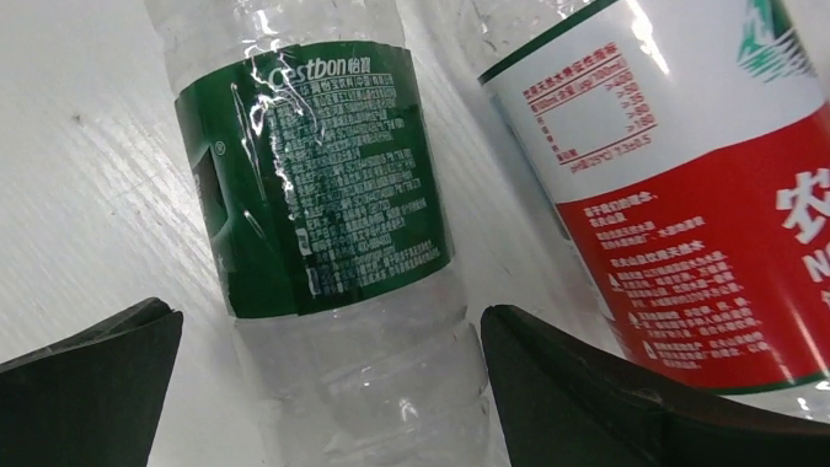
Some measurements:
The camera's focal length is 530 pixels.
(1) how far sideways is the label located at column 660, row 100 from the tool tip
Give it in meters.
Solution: right by 0.067 m
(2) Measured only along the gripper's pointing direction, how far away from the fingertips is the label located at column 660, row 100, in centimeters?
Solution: 0.8 cm
